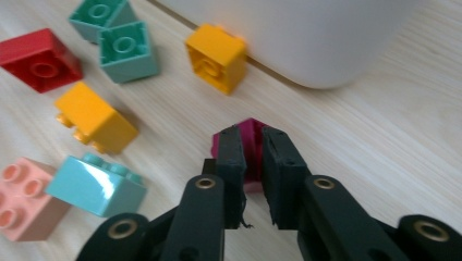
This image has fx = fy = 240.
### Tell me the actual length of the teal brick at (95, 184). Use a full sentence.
The maximum extent of the teal brick at (95, 184) is roughly 1.6 in.

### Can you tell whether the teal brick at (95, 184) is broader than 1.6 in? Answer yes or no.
no

